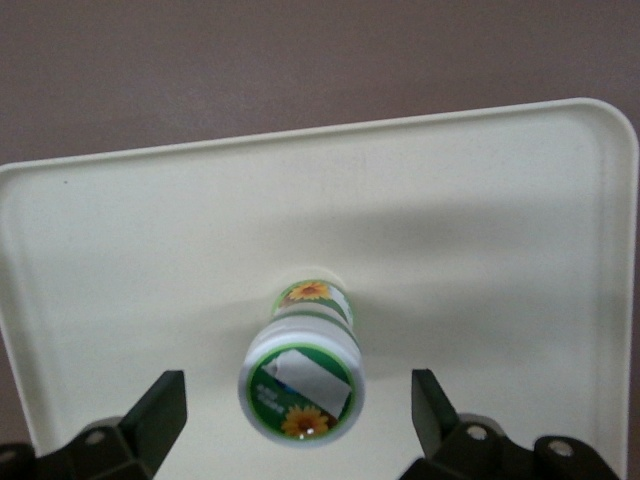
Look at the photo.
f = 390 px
ok so the green gum at (301,385) and the cream tray at (480,230), which one is further away from the camera in this shot
the cream tray
Work out how far pixel (431,139) is from the camera's viewpoint. Measure in m.
0.224m
How far is the cream tray at (480,230) from the green gum at (301,385), in m?
0.144m
What is the depth value of pixel (324,422), in m?
0.156m
